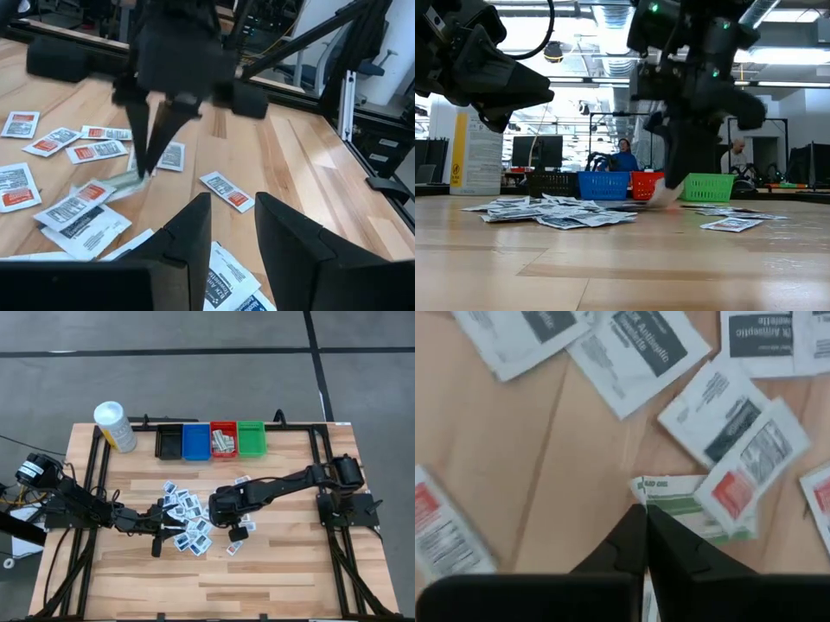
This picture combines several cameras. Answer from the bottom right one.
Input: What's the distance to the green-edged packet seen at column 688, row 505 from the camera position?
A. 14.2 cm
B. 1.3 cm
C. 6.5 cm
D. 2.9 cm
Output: A.
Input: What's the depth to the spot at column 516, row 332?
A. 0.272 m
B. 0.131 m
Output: B.
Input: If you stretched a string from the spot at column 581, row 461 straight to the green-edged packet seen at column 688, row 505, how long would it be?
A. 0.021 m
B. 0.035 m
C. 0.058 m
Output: C.
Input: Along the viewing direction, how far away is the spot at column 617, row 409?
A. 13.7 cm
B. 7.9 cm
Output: A.
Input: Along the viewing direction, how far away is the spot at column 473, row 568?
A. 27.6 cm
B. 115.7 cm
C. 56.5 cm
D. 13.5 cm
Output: D.
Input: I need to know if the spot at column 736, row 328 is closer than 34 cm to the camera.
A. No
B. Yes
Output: B.
